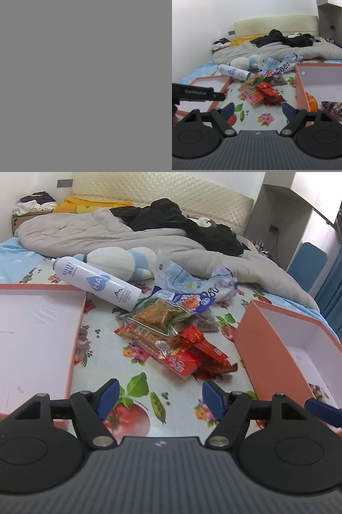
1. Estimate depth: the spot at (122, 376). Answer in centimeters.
Roughly 31.7 centimeters
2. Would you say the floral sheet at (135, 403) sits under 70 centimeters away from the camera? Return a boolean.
True
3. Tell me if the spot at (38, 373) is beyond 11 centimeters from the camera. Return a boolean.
True
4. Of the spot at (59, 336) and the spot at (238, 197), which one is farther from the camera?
The spot at (238, 197)
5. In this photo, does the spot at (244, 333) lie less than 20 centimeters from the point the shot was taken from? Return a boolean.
False
